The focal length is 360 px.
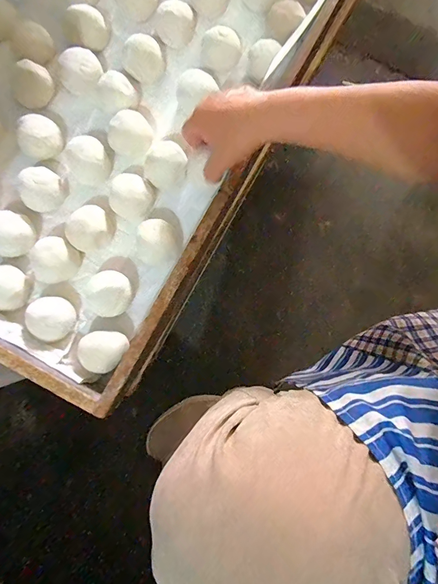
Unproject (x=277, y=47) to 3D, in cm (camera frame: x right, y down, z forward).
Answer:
(7.9, -33.0, 48.7)

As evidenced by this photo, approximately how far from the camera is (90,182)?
1.576 feet

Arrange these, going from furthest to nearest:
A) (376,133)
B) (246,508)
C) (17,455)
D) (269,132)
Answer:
(17,455)
(269,132)
(376,133)
(246,508)

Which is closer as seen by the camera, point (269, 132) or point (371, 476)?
point (371, 476)

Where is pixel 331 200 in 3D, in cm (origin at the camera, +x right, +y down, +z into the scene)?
(22.3, -18.3, 72.0)

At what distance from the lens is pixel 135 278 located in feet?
1.503

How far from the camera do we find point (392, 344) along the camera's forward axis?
1.107 ft

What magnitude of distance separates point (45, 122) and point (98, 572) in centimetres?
61.4

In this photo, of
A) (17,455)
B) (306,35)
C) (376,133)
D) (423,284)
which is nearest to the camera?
(376,133)

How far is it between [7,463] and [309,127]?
23.92 inches

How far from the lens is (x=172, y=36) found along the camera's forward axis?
1.627 feet

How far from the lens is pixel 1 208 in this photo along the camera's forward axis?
458 millimetres

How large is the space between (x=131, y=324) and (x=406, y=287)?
1.790 feet

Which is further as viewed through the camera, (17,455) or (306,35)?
(17,455)

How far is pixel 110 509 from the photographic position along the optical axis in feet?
1.909

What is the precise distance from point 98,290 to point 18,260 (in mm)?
123

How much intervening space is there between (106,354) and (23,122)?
0.305 m

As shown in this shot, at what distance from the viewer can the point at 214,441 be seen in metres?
0.219

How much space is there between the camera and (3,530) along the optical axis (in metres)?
0.481

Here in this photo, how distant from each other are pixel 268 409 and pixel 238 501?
3.13 inches

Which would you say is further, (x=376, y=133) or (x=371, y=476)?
(x=376, y=133)

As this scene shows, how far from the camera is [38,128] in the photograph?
1.489ft

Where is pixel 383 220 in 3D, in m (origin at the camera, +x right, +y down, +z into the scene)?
(0.321, -0.141, 0.708)
